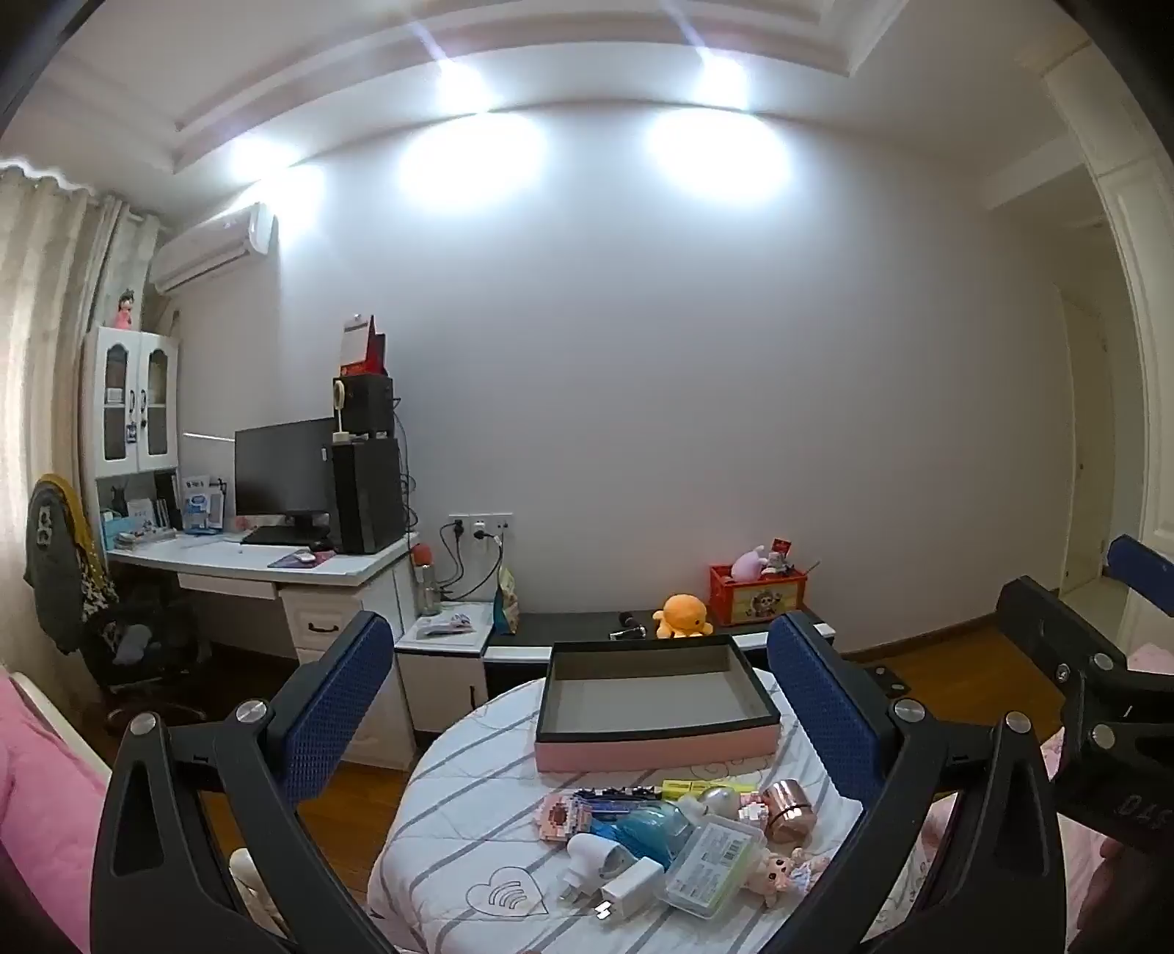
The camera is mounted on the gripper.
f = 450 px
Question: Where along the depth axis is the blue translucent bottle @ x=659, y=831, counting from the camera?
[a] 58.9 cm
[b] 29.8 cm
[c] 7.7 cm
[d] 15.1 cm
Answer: b

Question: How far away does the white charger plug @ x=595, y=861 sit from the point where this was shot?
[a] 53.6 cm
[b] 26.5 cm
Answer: b

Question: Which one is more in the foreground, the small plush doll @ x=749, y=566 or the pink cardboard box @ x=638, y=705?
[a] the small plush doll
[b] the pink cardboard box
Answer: b

